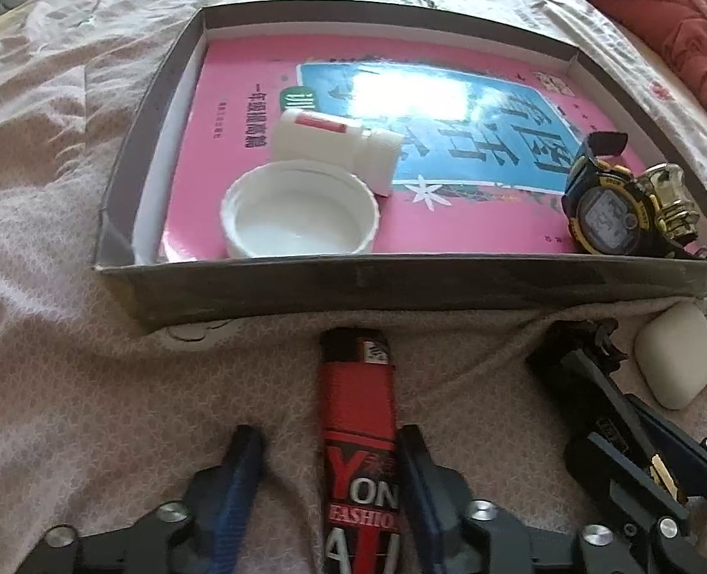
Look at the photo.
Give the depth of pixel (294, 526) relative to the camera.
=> 3.6 inches
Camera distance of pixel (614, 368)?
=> 5.2 inches
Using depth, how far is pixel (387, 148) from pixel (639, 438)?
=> 5.3 inches
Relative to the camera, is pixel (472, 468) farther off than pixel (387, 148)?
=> no
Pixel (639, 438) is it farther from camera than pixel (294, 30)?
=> no
